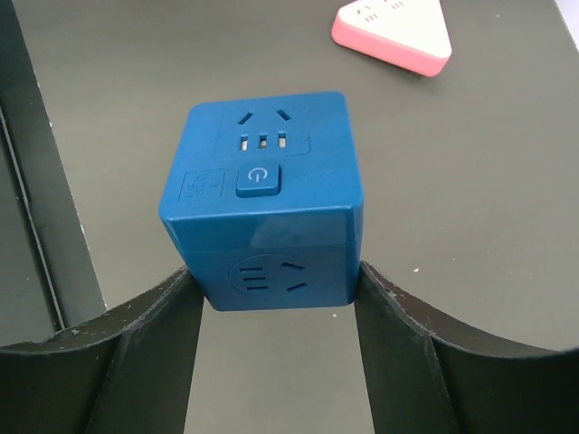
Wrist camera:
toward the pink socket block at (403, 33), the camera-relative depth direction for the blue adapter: farther
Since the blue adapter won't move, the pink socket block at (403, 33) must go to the left in the image to meet it.
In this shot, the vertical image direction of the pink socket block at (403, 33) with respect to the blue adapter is up.
